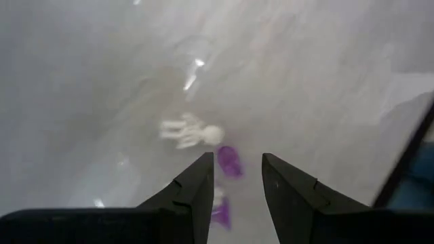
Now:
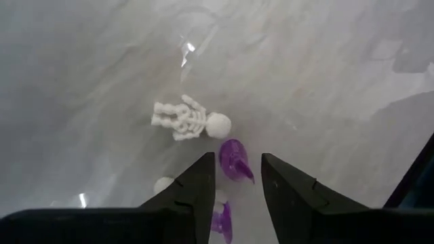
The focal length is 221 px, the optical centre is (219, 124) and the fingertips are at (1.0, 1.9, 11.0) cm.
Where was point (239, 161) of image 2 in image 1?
[232, 163]
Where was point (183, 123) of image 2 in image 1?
[184, 135]
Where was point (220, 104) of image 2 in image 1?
[214, 117]
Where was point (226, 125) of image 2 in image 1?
[219, 134]
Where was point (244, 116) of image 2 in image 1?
[235, 126]
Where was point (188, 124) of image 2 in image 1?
[188, 135]
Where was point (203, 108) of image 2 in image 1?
[200, 121]
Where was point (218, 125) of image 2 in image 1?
[212, 134]
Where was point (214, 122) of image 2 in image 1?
[209, 132]
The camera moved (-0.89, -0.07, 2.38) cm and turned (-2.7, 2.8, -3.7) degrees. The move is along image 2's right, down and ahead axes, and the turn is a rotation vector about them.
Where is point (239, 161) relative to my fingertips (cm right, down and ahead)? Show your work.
Match in image 1: (232, 163)
Lens distortion: small
Corrected for the turn = (232, 163) rotated by (2.7, -2.8, 3.7) degrees = (219, 153)
Shift in x = 219 - 239 = -20 px
Pixels from centre = 219 - 219 = 0 px
Depth = (focal length × move right - pixels from centre × move ahead) / shift = (221 × (-0.89) - 0 × 2.38) / (-20) = (-196.69 - 0) / (-20) = -196.69 / (-20) = 9.8 cm
Right of the camera = (x - centre x) × depth / focal length = (239 - 219) × 9.8 / 221 = 0.9 cm
Down from the camera = (y - centre y) × depth / focal length = (161 - 124) × 9.8 / 221 = 1.6 cm
From the fingertips = (right, down, depth) - fingertips = (0.9, 1.6, 9.8) - (1.0, 1.9, 11.0) = (-0.1, -0.3, -1.2) cm
If I closed now, would that point be between the fingertips? yes
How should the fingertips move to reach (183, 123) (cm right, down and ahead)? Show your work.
Match in image 1: (184, 135)
Lens distortion: small
Corrected for the turn = (184, 135) rotated by (2.7, -2.8, 3.7) degrees = (173, 122)
Shift in x = 173 - 183 = -10 px
Pixels from centre = 173 - 219 = -46 px
Depth = (focal length × move right - pixels from centre × move ahead) / shift = (221 × (-0.89) - (-46) × 2.38) / (-10) = (-196.69 - (-109.48)) / (-10) = -87.21 / (-10) = 8.7 cm
Right of the camera = (x - centre x) × depth / focal length = (183 - 219) × 8.7 / 221 = -1.4 cm
Down from the camera = (y - centre y) × depth / focal length = (123 - 124) × 8.7 / 221 = 0.0 cm
From the fingertips = (right, down, depth) - fingertips = (-1.4, 0.0, 8.7) - (1.0, 1.9, 11.0) = (-2.4, -1.9, -2.3) cm
If I closed now, would that point be between the fingertips? no
